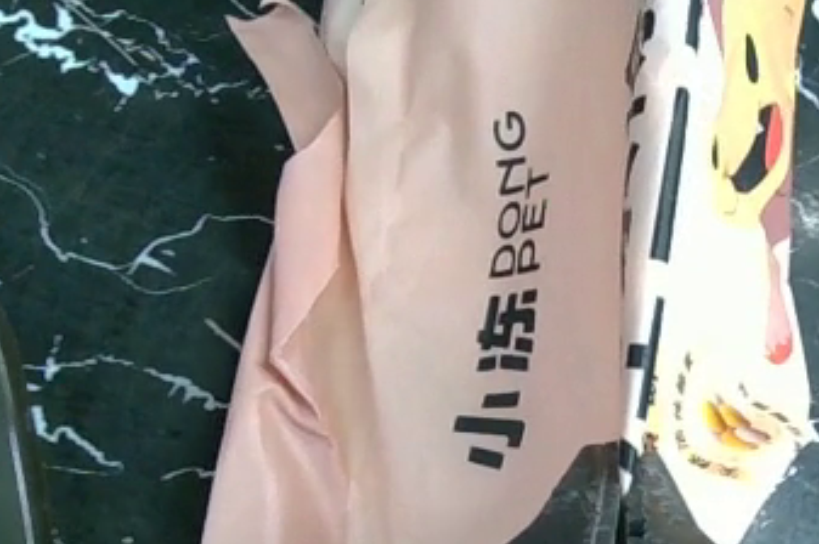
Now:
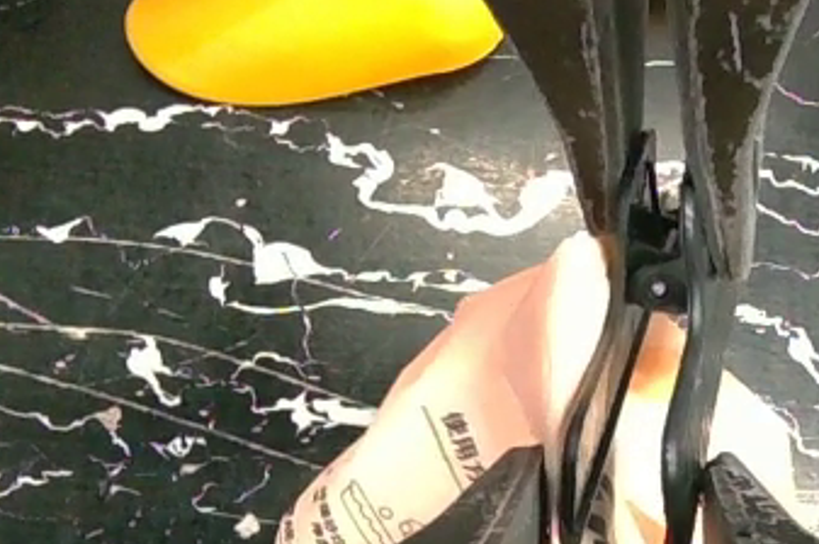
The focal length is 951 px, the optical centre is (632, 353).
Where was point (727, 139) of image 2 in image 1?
moved
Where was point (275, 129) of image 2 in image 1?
out of view
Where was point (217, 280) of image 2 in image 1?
out of view
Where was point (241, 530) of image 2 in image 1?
out of view
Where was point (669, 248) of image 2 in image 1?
out of view
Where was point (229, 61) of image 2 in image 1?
out of view
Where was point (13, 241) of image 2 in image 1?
out of view
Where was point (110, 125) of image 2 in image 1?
out of view
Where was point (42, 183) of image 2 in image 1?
out of view
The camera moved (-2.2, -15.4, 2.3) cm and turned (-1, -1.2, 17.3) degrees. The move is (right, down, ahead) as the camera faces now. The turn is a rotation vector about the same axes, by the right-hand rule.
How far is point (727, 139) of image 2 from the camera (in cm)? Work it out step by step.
Match in image 1: it moved, so can't triangulate
Depth ≈ 13.1 cm
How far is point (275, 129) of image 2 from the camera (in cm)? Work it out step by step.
Match in image 1: out of view, so can't triangulate
Depth ≈ 30.2 cm
